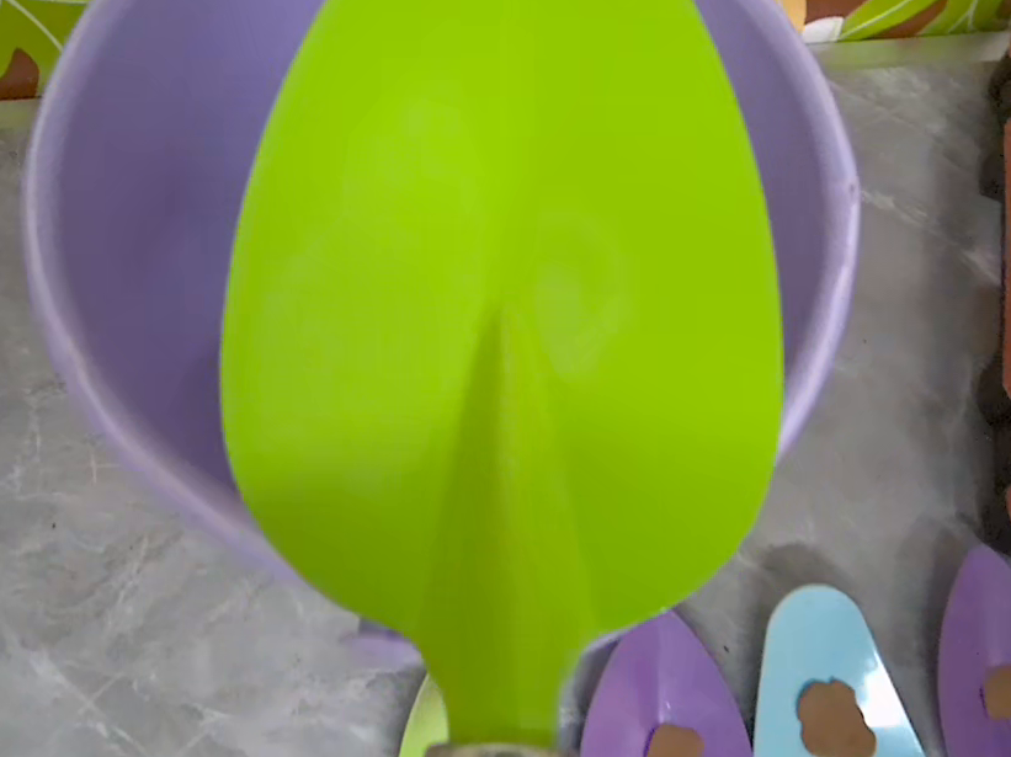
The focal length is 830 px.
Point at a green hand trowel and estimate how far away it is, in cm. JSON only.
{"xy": [504, 284], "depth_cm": 10.0}
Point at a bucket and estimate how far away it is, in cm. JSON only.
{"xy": [175, 59], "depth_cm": 22.7}
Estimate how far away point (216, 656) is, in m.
0.34
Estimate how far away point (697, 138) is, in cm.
10.2
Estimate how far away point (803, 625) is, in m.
0.34
